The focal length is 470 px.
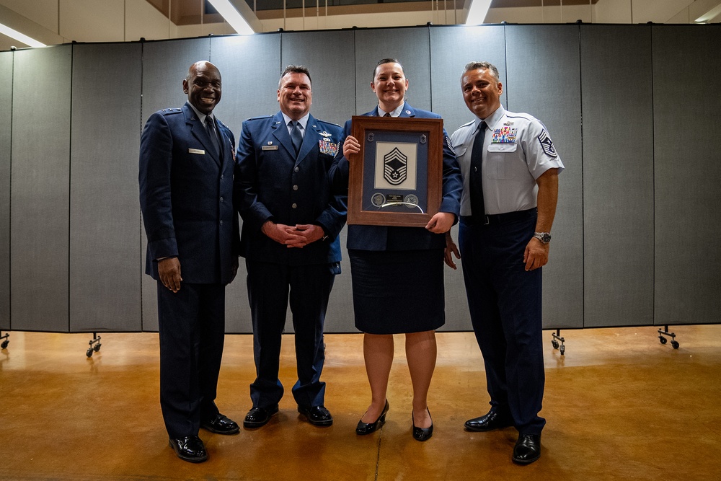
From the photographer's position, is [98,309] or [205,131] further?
[98,309]

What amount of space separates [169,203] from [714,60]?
468 cm

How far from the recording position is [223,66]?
14.1ft

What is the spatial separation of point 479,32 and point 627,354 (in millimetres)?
3014

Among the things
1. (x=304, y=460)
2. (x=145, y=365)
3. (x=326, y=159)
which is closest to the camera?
(x=304, y=460)

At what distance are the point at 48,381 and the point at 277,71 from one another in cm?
306

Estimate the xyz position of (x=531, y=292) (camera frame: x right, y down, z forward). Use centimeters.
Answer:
(81, 25, 224)

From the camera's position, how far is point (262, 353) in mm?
2541

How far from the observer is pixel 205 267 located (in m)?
2.29

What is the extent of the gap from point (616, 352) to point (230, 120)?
12.9ft

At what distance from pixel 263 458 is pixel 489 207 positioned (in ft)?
5.23

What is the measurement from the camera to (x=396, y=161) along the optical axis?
228 centimetres

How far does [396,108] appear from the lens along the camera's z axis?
2.43m

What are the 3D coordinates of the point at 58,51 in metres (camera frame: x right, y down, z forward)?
(-2.75, -1.72, 4.29)

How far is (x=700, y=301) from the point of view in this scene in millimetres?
4172

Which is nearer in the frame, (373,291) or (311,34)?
(373,291)

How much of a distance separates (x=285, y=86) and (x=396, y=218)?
99 centimetres

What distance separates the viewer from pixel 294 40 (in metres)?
4.23

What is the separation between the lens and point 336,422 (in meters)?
2.58

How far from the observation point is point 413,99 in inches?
166

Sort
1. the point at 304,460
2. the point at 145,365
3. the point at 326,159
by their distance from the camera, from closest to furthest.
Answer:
the point at 304,460
the point at 326,159
the point at 145,365

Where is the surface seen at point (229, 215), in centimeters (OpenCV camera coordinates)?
(-67, -13, 242)

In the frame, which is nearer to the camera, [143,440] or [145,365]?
[143,440]
